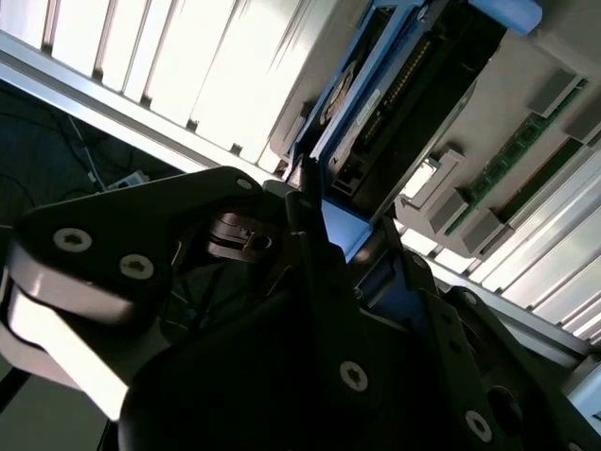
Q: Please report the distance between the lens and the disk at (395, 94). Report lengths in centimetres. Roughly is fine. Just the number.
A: 13
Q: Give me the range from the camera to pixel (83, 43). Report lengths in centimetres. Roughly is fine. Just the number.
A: 27
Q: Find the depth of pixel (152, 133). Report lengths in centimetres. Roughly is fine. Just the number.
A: 31
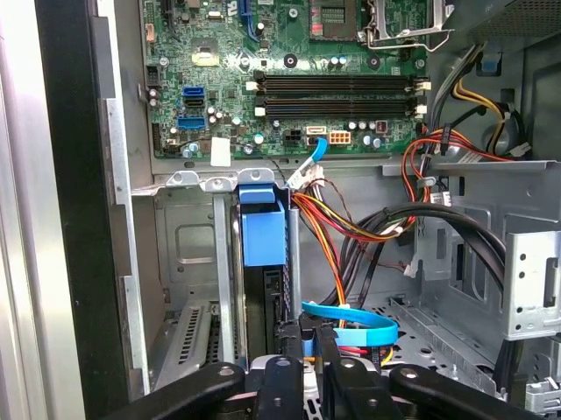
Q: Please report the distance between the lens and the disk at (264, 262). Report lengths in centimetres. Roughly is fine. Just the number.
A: 17
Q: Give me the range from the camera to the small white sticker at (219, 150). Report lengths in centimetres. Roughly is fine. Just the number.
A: 25
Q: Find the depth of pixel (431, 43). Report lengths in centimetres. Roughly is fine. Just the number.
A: 31
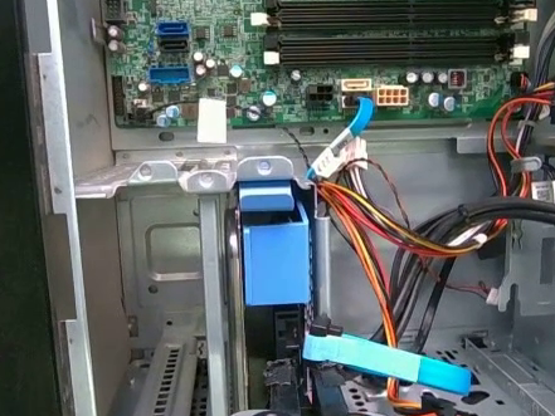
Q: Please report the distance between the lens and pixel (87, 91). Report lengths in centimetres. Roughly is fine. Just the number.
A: 24
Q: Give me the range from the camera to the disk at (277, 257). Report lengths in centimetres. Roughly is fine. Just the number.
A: 16
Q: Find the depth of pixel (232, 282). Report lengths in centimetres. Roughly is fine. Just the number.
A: 17
